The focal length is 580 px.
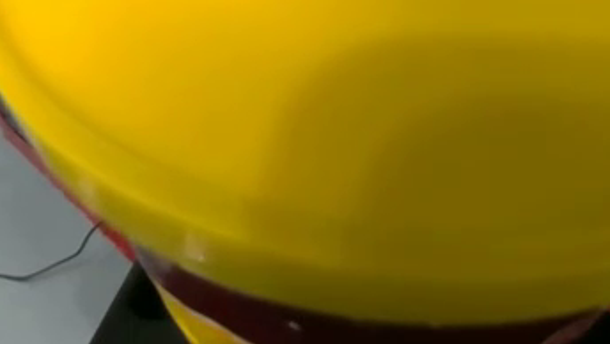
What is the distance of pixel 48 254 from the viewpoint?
51.84 inches

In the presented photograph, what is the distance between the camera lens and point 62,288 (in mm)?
1277

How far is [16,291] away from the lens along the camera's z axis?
1.281 metres

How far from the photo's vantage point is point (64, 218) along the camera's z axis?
135.8 cm

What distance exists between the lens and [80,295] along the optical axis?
4.148 ft

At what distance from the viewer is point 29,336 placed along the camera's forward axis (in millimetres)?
1231

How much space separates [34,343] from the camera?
1221 mm

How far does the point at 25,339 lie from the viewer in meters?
1.227
